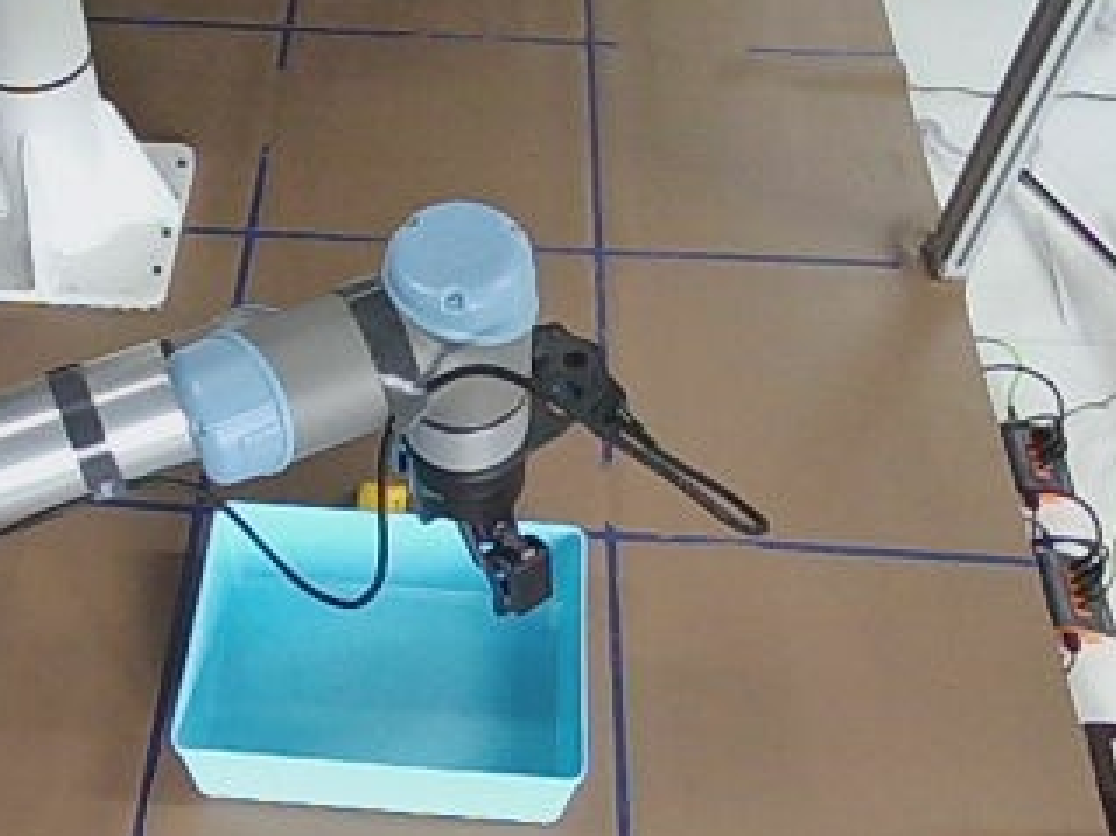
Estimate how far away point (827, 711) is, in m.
1.13
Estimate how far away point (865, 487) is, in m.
1.27
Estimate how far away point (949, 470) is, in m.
1.28
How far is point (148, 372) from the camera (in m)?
0.76
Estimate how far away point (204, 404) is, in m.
0.64
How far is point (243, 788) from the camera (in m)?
1.07
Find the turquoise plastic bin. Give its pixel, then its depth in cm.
(421, 697), 112.9 cm
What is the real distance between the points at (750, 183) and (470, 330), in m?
1.04
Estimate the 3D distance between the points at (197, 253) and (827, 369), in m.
0.70
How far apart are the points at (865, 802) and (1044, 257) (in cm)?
89.8
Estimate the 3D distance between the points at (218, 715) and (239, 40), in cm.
100.1
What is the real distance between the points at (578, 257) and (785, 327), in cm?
24.0
